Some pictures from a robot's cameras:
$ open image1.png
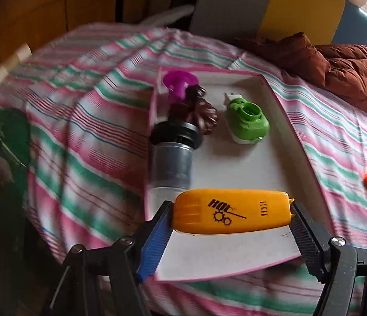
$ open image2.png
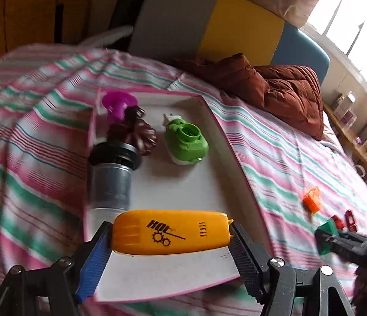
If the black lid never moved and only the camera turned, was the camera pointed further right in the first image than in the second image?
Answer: no
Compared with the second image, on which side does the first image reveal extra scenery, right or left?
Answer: left
